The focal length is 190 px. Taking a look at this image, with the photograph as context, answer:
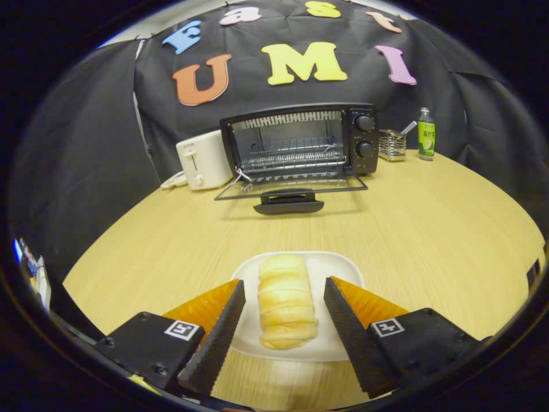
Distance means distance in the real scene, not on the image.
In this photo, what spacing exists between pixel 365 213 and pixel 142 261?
15.31 inches

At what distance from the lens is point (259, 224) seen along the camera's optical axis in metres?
0.295

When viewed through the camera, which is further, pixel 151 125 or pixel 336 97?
pixel 151 125

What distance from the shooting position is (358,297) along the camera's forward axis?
100 mm

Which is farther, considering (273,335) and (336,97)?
(336,97)

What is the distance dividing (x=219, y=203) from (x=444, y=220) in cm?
42.7

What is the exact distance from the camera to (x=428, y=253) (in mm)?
167

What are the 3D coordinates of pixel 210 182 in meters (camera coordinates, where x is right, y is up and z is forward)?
(-0.163, 0.068, 0.454)

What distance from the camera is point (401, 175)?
360mm

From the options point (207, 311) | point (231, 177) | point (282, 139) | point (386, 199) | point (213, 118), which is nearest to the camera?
point (207, 311)

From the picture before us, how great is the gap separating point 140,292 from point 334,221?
1.047 feet

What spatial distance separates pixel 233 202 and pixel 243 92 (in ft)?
2.044

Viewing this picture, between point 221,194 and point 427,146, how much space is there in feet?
1.996

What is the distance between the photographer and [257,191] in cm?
40.2

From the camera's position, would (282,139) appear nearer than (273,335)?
No

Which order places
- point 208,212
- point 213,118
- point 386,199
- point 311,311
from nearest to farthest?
point 311,311 < point 386,199 < point 208,212 < point 213,118

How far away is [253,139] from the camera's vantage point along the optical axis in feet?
1.666

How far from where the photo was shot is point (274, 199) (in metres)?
0.295

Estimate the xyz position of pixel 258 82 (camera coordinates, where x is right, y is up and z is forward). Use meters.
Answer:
(-0.079, 0.606, 0.634)

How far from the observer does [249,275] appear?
198mm

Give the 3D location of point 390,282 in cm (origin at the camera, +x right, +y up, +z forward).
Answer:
(12.1, -9.1, 15.2)

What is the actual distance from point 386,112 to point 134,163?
48.09 inches

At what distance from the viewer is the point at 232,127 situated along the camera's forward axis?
36.0cm
